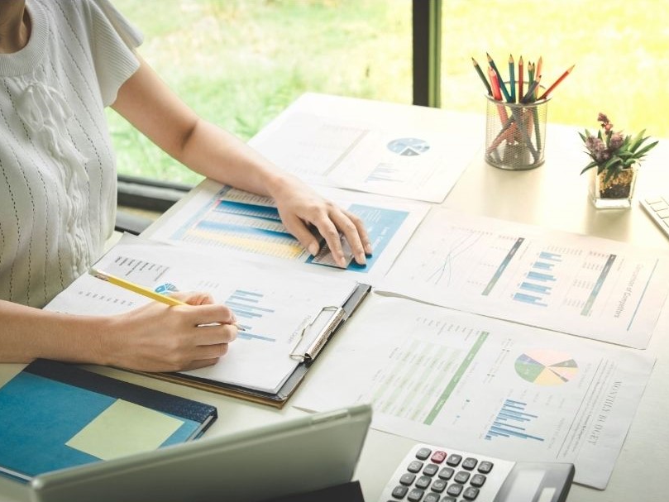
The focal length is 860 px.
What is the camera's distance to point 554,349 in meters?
1.11

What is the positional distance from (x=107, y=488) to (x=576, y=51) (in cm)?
270

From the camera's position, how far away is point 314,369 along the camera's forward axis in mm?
1106

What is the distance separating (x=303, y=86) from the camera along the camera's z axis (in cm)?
368

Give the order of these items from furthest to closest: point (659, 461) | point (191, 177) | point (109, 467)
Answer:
point (191, 177), point (659, 461), point (109, 467)

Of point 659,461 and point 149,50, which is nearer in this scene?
point 659,461

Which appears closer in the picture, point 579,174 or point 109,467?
point 109,467

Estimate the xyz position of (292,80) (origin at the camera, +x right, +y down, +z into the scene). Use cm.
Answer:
(-18, -73, 368)

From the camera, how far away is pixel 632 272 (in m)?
1.26

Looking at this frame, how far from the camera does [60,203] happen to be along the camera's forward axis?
4.55ft

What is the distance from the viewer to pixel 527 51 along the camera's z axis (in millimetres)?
3137

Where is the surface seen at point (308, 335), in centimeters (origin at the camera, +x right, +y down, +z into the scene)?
(-3, 11, 115)

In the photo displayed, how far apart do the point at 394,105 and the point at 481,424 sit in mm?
973

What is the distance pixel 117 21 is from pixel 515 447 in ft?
3.43

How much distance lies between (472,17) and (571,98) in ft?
1.52

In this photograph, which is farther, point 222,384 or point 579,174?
point 579,174

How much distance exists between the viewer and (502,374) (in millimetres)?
1074

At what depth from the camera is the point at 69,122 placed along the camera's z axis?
144 centimetres

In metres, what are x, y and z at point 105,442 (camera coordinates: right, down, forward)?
(-0.26, 0.22, 0.99)

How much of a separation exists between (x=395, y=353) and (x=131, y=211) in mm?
2102

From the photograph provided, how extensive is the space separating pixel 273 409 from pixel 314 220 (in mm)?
400

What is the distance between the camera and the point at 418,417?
3.35 ft

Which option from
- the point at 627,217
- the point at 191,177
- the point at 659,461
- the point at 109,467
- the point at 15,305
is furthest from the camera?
the point at 191,177
